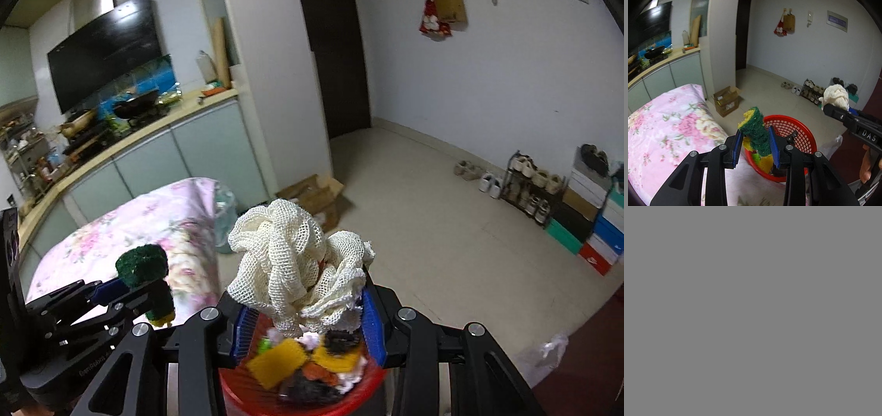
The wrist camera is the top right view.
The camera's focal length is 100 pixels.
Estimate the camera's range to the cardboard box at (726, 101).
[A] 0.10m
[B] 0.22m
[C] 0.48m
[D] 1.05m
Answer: [D] 1.05m
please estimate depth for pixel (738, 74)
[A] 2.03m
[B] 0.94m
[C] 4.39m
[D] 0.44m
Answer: [A] 2.03m
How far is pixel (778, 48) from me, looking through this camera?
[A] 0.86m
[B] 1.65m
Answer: [B] 1.65m
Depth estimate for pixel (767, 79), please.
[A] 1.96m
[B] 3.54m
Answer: [A] 1.96m
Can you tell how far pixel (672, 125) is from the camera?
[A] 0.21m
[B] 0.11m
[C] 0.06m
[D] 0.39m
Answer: [A] 0.21m
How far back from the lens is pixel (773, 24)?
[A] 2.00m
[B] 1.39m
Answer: [B] 1.39m
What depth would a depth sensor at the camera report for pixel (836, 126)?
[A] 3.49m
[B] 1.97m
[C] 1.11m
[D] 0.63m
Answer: [C] 1.11m
